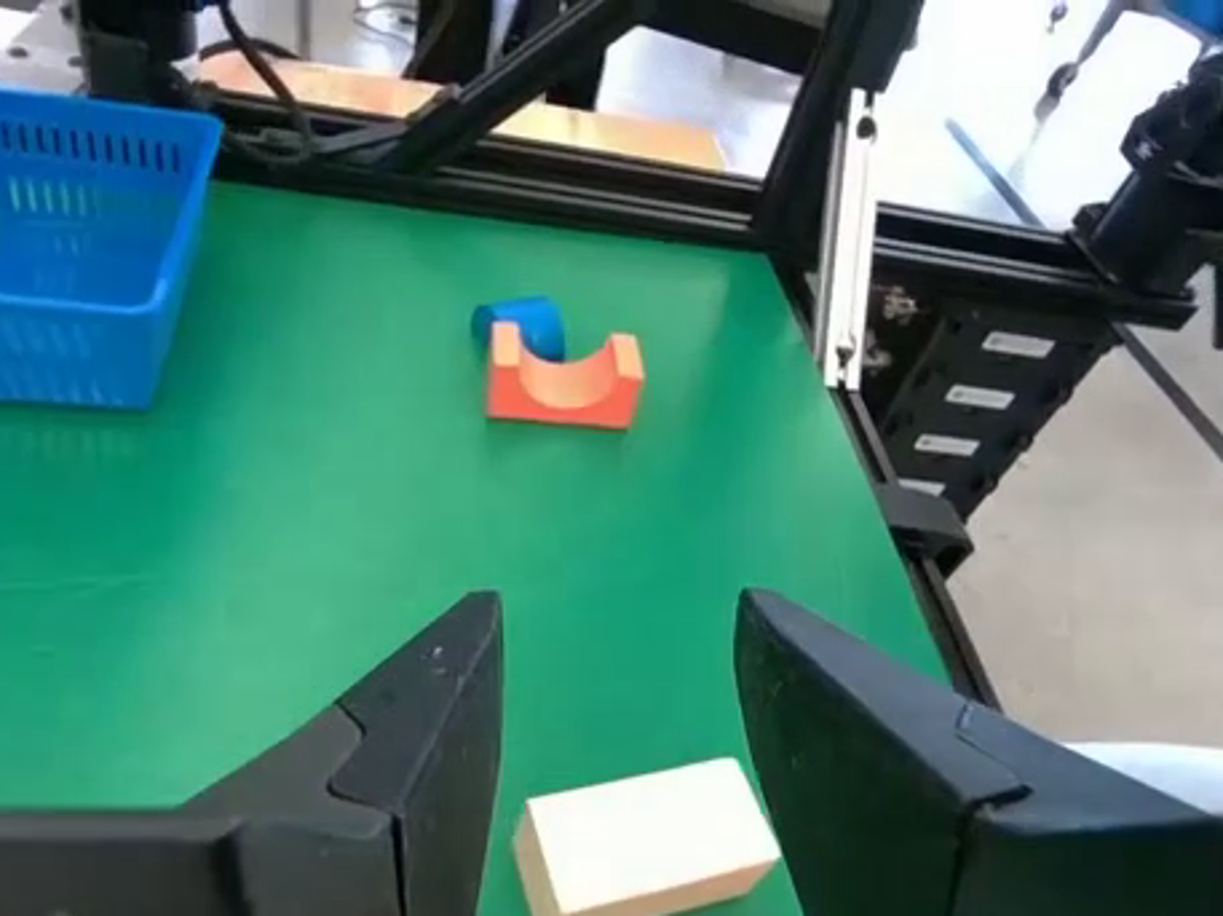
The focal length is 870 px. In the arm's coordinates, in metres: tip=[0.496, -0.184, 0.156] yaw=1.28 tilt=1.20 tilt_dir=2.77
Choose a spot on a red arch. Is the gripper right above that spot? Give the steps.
Red arch: at (566, 389)
Going straight down, the gripper lands: below the picture
Error right in the picture ≈ 0.027 m
Error up in the picture ≈ 0.227 m
Picture right, in the arm's axes = (cos(yaw), sin(yaw)) = (cos(1.28), sin(1.28)) = (0.287, 0.958)
Picture up, in the arm's axes = (-sin(yaw), cos(yaw)) = (-0.958, 0.287)
Move = error right × picture right + error up × picture up = 0.027 × (0.287, 0.958) + 0.227 × (-0.958, 0.287) = (-0.210, 0.091) m
New position = tip + move = (0.496, -0.184) + (-0.210, 0.091) = (0.286, -0.093) m
Distance to move = √((-0.210)² + 0.091²) = 0.229 m
Lined up (within 0.02 m)? 0.229 ≥ 0.02, so no
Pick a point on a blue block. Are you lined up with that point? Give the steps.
Blue block: at (525, 314)
Going straight down, the gripper lands: below the picture
Error right in the picture ≈ 0.007 m
Error up in the picture ≈ 0.259 m
Picture right, in the arm's axes = (cos(yaw), sin(yaw)) = (cos(1.28), sin(1.28)) = (0.287, 0.958)
Picture up, in the arm's axes = (-sin(yaw), cos(yaw)) = (-0.958, 0.287)
Move = error right × picture right + error up × picture up = 0.007 × (0.287, 0.958) + 0.259 × (-0.958, 0.287) = (-0.246, 0.081) m
New position = tip + move = (0.496, -0.184) + (-0.246, 0.081) = (0.250, -0.103) m
Distance to move = √((-0.246)² + 0.081²) = 0.259 m
Lined up (within 0.02 m)? 0.259 ≥ 0.02, so no
